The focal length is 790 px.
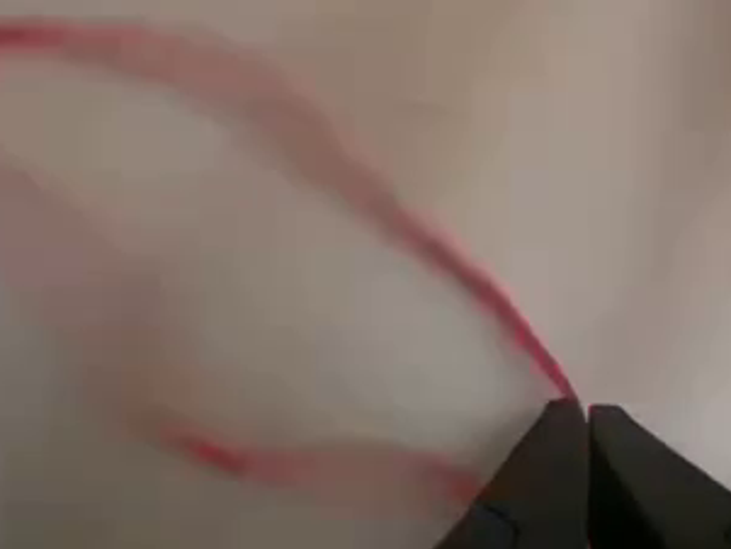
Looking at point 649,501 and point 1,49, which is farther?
point 1,49

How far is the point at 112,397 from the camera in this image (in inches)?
4.37

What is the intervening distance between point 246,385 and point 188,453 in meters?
0.01

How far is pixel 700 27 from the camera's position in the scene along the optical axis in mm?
131

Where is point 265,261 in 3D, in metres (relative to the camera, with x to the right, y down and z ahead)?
(-0.013, -0.002, 0.117)

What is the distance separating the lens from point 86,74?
4.88 inches

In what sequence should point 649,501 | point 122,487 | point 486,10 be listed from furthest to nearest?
point 486,10 → point 122,487 → point 649,501

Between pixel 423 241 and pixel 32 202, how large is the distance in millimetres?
54

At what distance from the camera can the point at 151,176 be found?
0.393 feet

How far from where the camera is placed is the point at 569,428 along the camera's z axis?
3.64 inches

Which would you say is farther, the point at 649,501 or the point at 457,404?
the point at 457,404

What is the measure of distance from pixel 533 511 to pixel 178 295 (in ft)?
0.21

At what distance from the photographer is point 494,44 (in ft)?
0.42

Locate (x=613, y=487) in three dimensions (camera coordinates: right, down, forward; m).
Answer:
(0.026, 0.022, 0.079)

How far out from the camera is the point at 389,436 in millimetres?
110

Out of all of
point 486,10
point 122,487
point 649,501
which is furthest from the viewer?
point 486,10

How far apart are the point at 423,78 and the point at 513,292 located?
1.46 inches

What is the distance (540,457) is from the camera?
84 millimetres

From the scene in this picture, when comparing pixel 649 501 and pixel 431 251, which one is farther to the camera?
pixel 431 251

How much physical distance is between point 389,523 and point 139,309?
4.5cm

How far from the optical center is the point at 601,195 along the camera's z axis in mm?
121

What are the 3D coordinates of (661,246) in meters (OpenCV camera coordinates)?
(0.047, -0.005, 0.119)

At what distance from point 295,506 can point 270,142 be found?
5.3 cm
